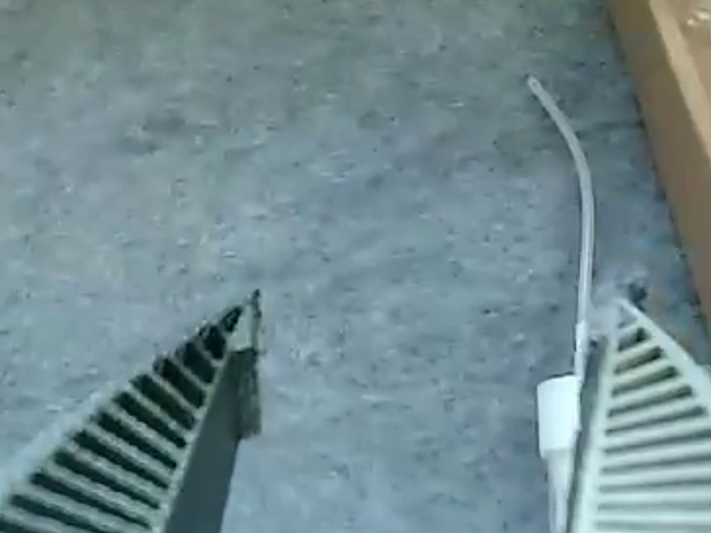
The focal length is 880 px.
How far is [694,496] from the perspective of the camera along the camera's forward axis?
0.294 ft

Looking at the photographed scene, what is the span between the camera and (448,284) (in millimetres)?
248

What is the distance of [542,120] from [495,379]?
8.6cm

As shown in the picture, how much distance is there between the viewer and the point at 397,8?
11.86 inches

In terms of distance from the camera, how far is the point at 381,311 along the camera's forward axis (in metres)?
0.246

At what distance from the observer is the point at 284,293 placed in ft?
0.826

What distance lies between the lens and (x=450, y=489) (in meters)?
0.222

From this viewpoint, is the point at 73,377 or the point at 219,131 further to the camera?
the point at 219,131

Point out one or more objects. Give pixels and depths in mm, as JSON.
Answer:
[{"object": "box wall", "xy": [684, 147], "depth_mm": 227}]

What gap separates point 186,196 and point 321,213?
0.143 feet

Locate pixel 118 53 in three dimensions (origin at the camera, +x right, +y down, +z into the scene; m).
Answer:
(-0.085, -0.076, 0.305)

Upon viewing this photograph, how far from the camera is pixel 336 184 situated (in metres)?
0.268

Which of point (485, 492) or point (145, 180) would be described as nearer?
point (485, 492)

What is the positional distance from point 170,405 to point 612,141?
0.195 metres

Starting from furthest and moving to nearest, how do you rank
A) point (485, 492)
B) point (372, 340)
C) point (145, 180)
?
1. point (145, 180)
2. point (372, 340)
3. point (485, 492)

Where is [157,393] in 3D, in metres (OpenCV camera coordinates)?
(-0.024, 0.015, 0.106)

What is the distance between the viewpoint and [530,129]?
10.65 inches

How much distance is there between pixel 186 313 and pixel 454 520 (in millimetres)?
92
